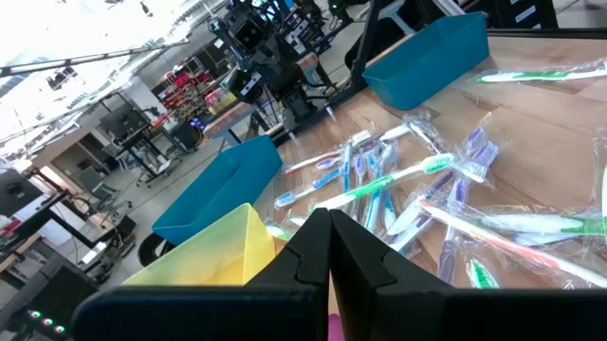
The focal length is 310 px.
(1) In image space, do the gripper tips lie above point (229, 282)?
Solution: Yes.
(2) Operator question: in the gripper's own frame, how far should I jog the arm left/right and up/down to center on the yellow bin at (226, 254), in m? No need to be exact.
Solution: To line the gripper up with the yellow bin at (226, 254) in its own frame, it should move 0.13 m to the left and 0.23 m down.
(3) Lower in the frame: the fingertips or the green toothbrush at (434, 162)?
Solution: In the frame, the fingertips appear lower than the green toothbrush at (434, 162).
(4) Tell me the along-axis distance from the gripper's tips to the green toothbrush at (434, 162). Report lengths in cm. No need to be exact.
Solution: 23 cm in the pointing direction.
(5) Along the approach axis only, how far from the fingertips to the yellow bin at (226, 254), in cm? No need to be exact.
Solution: Close to 31 cm.
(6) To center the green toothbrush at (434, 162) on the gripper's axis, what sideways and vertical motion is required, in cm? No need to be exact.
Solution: Go 13 cm to the right and 5 cm down.
